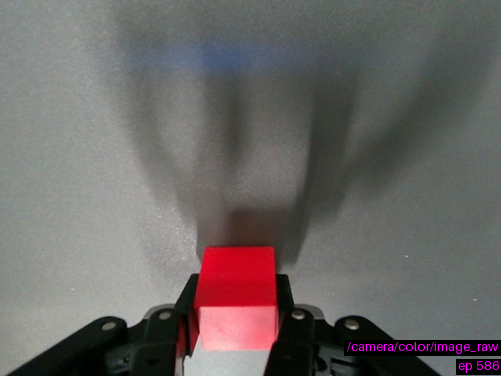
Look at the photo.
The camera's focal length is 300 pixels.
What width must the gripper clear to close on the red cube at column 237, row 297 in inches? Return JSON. {"value_in": 1.4}
